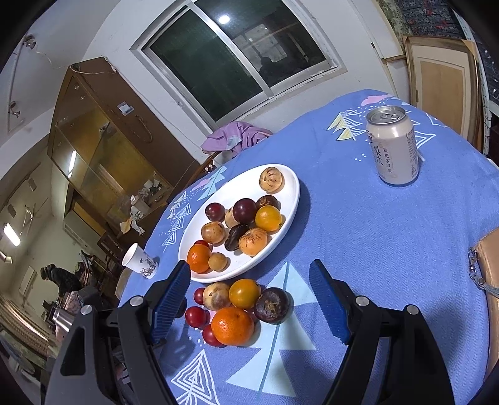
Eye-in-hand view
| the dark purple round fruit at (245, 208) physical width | 4cm. |
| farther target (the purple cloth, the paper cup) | The purple cloth. |
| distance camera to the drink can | 15cm. |
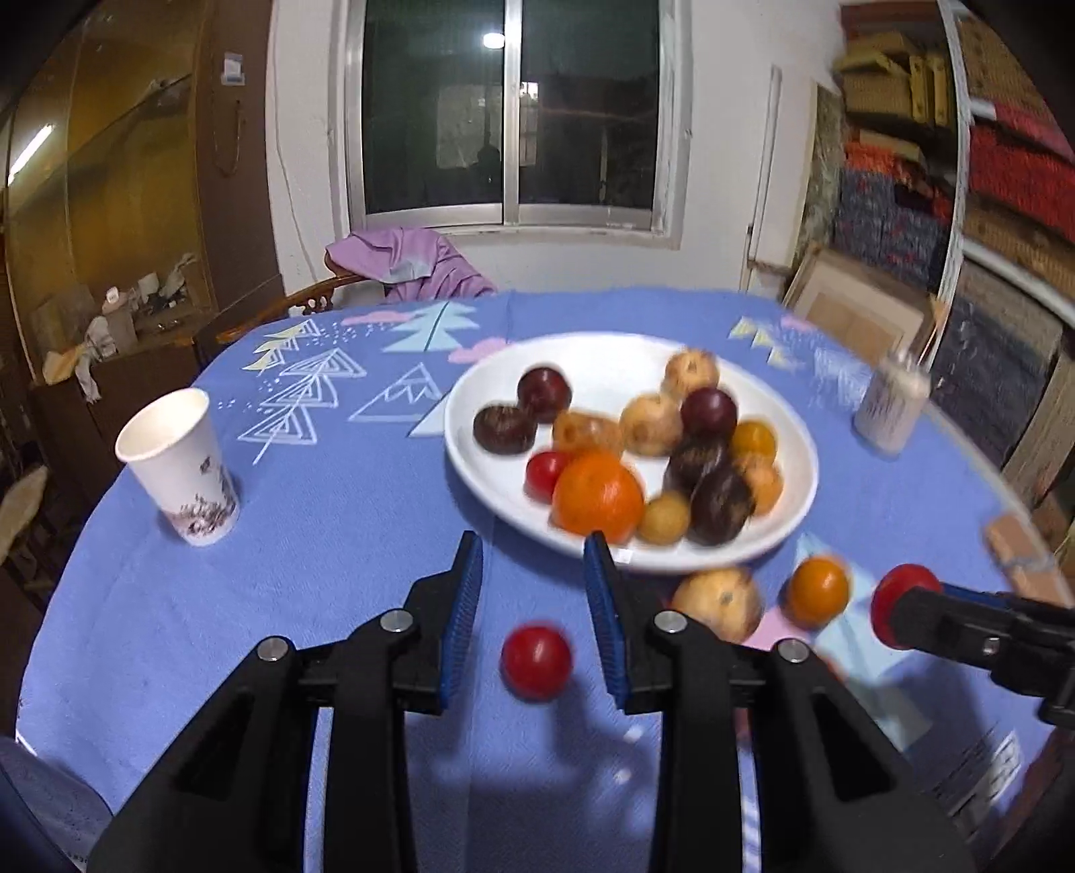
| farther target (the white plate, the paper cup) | The white plate. |
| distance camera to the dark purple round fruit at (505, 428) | 26cm. |
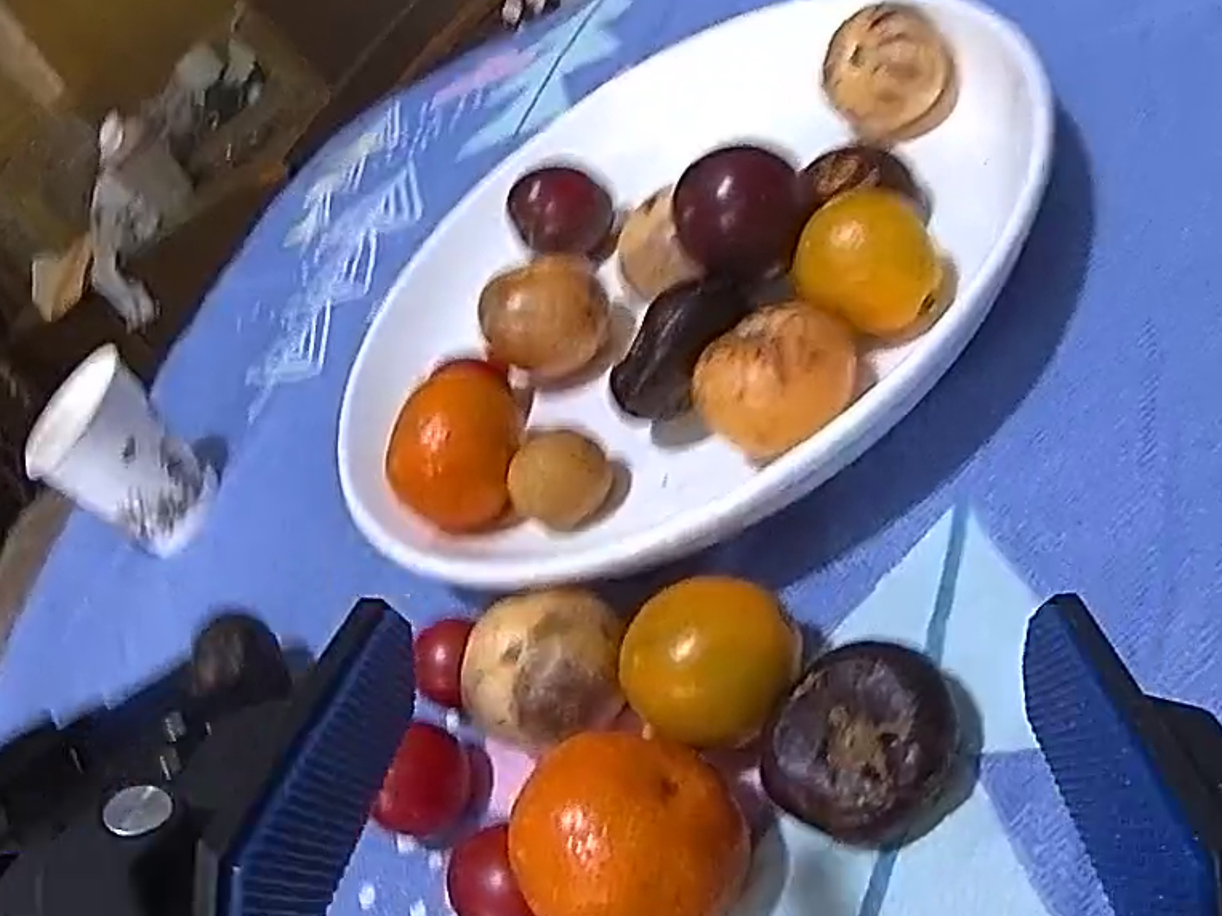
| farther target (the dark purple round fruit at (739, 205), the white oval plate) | The white oval plate. |
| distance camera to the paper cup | 39cm. |
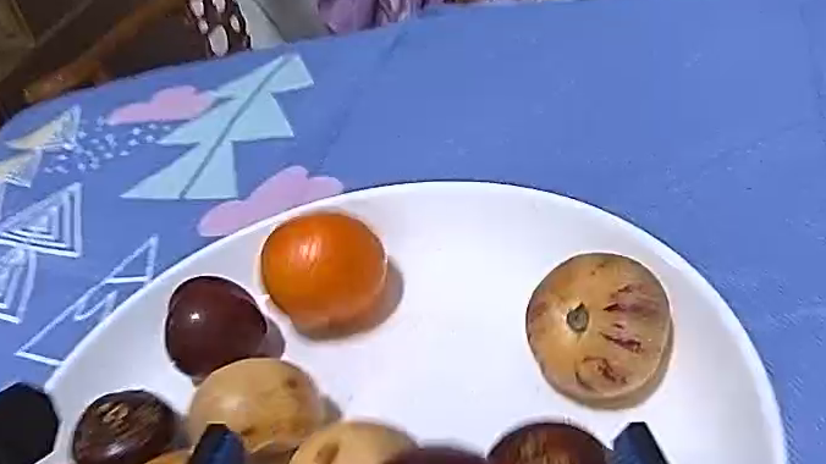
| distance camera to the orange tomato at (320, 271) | 27cm. |
